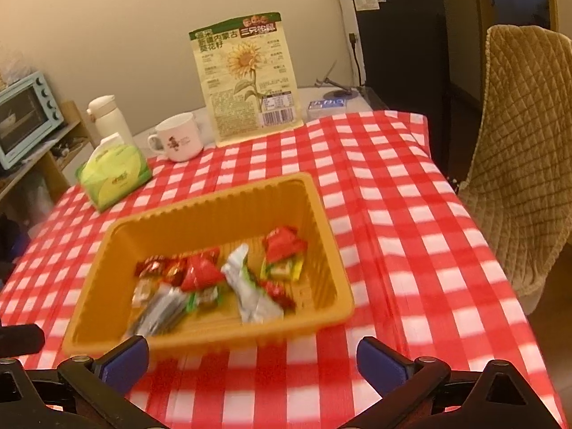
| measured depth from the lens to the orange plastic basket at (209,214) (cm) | 42 |
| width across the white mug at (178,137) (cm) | 8 |
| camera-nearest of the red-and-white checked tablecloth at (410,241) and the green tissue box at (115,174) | red-and-white checked tablecloth |
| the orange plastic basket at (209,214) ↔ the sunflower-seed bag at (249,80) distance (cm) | 37 |
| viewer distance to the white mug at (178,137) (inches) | 25 |
